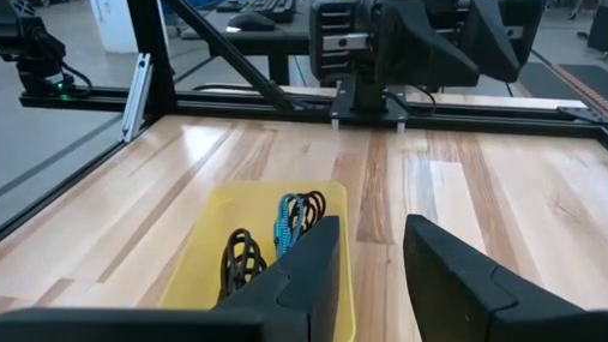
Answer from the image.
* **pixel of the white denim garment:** Not in frame.
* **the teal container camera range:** Can't see any teal container.
